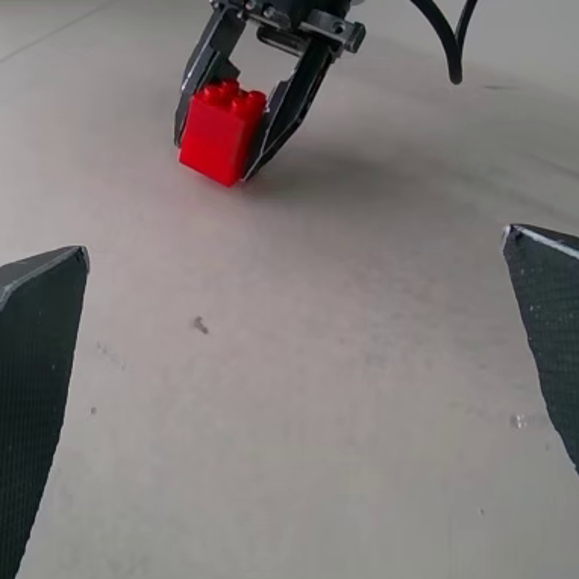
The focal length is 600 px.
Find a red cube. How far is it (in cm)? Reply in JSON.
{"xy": [225, 134], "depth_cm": 28.4}
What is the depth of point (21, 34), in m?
0.41
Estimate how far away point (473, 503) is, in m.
0.19
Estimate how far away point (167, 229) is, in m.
0.28
